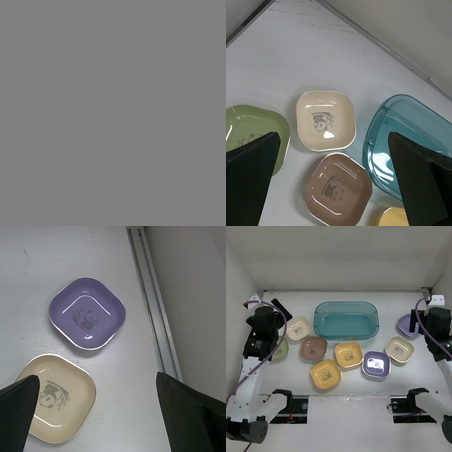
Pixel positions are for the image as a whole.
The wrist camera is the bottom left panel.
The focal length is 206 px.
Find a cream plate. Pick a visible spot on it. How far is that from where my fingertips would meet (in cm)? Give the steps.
Where the fingertips would meet: at (97, 378), depth ≈ 14.9 cm
Cream plate: at (59, 399), depth ≈ 40.6 cm
Forward = object depth - fingertip depth = 40.6 - 14.9 = 25.7 cm
Right of the fingertips ≈ -8.4 cm
Down from the fingertips ≈ 7.6 cm
Total distance = √(forward² + right² + down²) = √(25.7² + (-8.4)² + 7.6²) = 28.1 cm
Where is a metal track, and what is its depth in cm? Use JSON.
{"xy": [153, 309], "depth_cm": 51.2}
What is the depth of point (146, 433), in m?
0.43
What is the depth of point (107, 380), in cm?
43.7
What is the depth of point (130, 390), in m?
0.44
